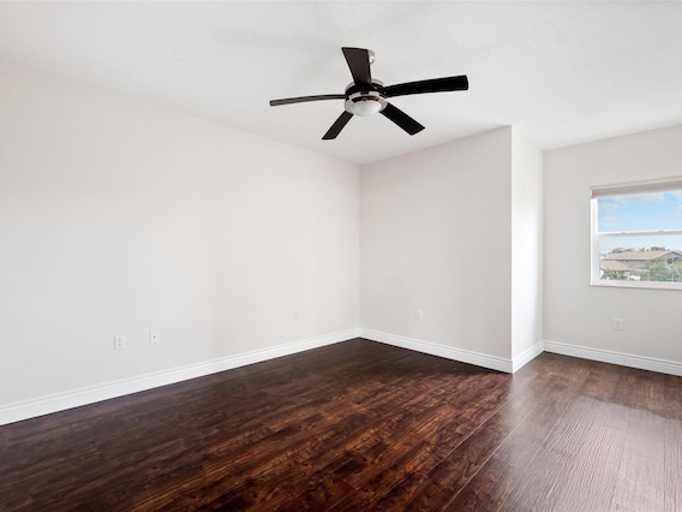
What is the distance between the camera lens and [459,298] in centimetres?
398

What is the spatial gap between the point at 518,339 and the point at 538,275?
1.05m

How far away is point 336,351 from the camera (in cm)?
427

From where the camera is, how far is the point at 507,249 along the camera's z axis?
11.8 ft

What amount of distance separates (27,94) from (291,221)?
262 centimetres

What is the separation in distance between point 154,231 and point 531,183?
14.0 ft

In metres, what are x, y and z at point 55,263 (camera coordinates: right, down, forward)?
(-2.26, 0.06, 2.45)

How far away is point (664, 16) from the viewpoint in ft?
6.50

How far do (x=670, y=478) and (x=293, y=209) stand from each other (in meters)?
3.82

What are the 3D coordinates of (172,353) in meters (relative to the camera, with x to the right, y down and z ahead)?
(-1.64, 0.95, 3.07)

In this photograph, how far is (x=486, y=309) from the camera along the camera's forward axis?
3.74 metres

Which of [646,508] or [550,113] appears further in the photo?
[550,113]

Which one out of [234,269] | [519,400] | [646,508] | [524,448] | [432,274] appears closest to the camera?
[646,508]

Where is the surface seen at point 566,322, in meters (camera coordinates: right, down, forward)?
(2.85, 0.85, 4.28)

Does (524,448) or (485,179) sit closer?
(524,448)

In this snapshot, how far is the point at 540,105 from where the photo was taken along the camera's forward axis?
308cm

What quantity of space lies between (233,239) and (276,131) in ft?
4.35

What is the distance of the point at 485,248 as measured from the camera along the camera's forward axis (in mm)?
3766

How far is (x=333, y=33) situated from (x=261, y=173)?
2.04 m

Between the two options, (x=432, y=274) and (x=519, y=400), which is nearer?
(x=519, y=400)

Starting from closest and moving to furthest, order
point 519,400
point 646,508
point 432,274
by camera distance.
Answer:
1. point 646,508
2. point 519,400
3. point 432,274

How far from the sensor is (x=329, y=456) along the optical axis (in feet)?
6.64

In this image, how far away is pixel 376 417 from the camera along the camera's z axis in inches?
99.7
